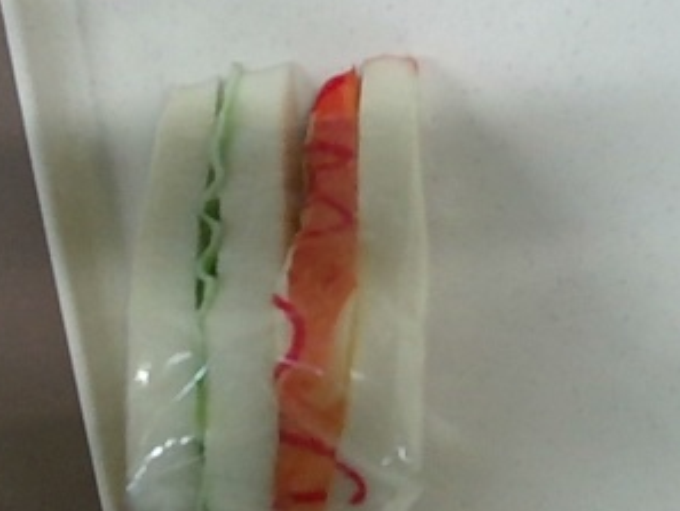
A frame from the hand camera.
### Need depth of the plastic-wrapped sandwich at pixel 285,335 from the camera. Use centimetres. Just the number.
13.2

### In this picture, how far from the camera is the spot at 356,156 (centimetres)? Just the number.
15.1

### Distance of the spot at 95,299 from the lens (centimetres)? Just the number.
20.7

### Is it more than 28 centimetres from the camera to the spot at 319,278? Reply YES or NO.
NO.

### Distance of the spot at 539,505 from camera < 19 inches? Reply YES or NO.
YES.

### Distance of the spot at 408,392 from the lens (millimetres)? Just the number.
134

